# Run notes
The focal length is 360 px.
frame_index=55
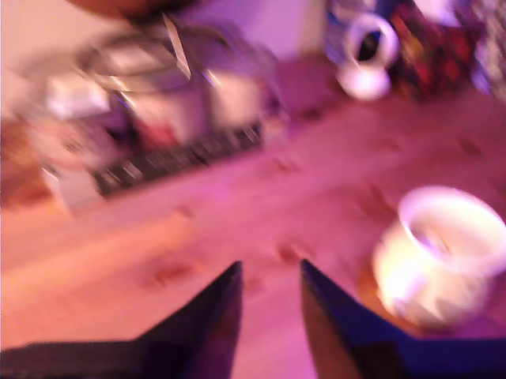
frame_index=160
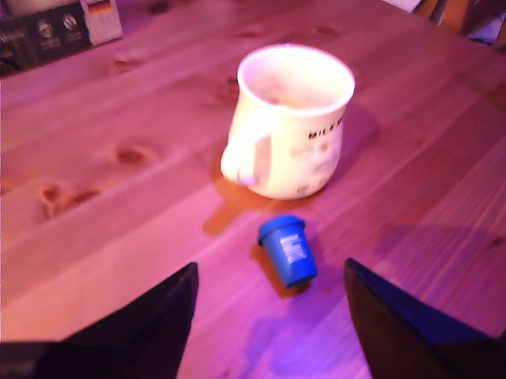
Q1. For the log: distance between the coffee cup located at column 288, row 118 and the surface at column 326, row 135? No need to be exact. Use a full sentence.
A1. In the real scene, the coffee cup located at column 288, row 118 and the surface at column 326, row 135 are separated by 4 centimeters, point to point.

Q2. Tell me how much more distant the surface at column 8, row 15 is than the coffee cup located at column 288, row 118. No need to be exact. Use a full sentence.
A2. Measured from the camera, the surface at column 8, row 15 sits behind the coffee cup located at column 288, row 118 by 12 centimeters.

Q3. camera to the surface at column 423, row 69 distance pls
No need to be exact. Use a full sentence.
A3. The distance from the camera to the surface at column 423, row 69 is 44 centimeters.

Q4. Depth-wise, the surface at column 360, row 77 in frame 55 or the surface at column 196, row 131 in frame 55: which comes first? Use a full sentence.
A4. Of the surface at column 360, row 77 in frame 55 and the surface at column 196, row 131 in frame 55, nearest the camera position is the surface at column 196, row 131 in frame 55.

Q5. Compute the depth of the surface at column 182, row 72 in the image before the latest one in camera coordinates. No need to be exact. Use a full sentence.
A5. Along the camera's viewing axis, the surface at column 182, row 72 in the image before the latest one is 42 centimeters out.

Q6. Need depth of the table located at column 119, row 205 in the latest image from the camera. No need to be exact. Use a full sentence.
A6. The photo places the table located at column 119, row 205 in the latest image at a depth of 28 centimeters.

